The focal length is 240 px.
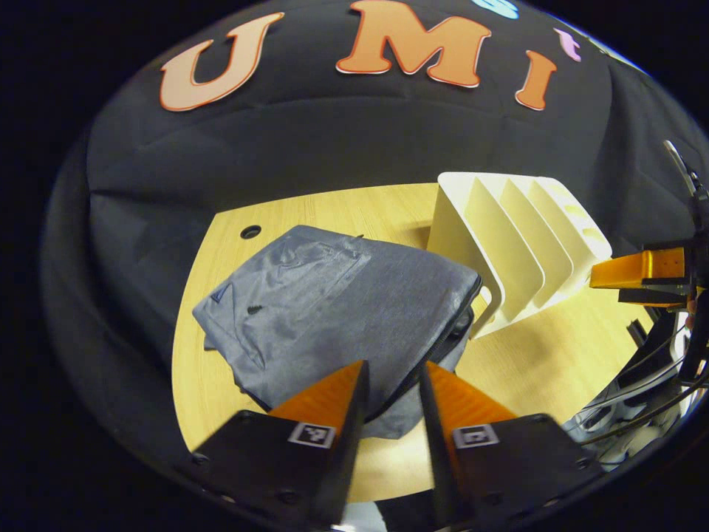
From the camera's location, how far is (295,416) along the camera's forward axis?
79mm

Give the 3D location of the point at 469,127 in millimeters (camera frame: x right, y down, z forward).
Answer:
(326, -488, 539)

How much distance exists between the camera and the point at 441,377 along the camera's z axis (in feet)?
0.362

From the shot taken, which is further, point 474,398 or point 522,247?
point 522,247

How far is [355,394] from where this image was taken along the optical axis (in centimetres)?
10.1

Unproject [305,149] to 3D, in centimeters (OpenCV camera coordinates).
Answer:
(-14.0, -34.2, 54.1)

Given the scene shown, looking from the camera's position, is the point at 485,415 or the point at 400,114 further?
the point at 400,114

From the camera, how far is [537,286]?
0.284 meters

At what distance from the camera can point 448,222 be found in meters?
0.364

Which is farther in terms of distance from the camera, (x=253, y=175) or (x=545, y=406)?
(x=253, y=175)

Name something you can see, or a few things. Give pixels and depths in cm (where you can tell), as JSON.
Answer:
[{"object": "grey schoolbag", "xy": [334, 302]}, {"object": "wooden table", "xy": [377, 207], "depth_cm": 62.5}, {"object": "white bookshelf", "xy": [518, 244], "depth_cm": 31.9}]

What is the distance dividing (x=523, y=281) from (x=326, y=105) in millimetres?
602

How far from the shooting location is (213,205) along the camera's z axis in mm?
608

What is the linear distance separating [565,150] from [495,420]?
47.10 inches

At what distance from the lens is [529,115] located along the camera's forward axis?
481mm

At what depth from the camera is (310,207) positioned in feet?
2.112

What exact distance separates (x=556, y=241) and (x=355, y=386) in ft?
1.374

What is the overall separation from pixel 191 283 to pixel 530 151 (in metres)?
1.207
